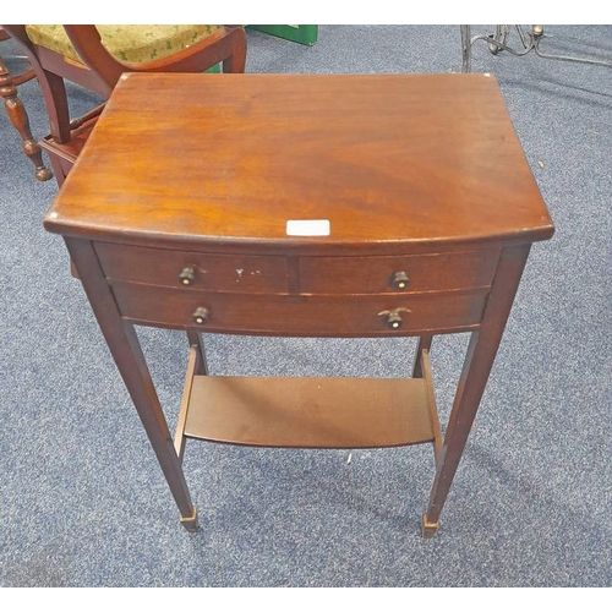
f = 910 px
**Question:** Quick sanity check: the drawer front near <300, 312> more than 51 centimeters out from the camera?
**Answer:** yes

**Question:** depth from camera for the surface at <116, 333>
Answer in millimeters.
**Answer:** Estimated at 1088 millimeters.

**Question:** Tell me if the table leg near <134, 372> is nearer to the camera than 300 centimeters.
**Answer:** yes

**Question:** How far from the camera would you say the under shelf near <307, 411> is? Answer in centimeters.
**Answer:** About 146.4 centimeters from the camera.

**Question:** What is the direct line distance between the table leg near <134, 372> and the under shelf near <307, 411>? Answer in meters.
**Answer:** Approximately 0.397 meters.

